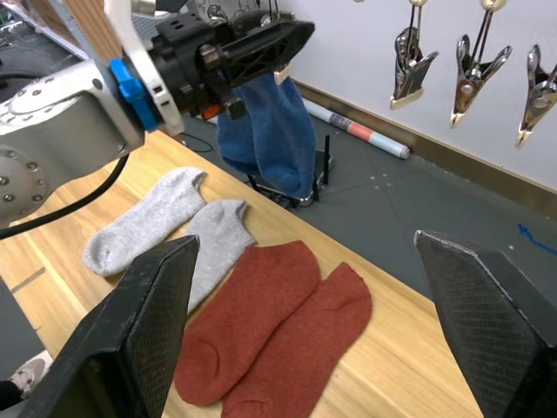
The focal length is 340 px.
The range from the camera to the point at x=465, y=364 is 7.9 centimeters.
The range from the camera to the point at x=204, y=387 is 31.3 centimeters.
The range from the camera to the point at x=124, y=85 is 19.8 centimeters.
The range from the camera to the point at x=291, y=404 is 29.4 centimeters.
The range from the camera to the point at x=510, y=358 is 6.4 centimeters.
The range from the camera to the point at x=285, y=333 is 33.1 centimeters.
